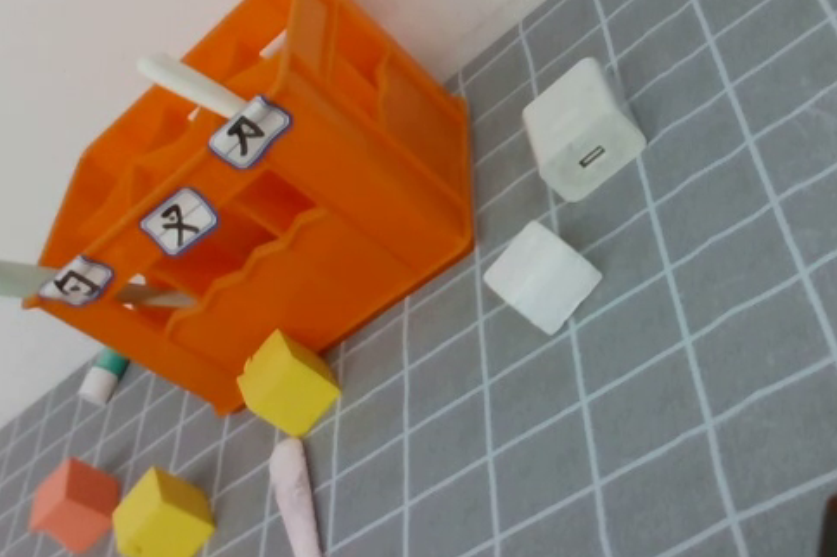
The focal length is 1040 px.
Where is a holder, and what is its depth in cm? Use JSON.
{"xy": [358, 196], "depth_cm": 51.0}
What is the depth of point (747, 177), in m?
0.432
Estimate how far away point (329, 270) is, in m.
0.540
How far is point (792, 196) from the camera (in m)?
0.408
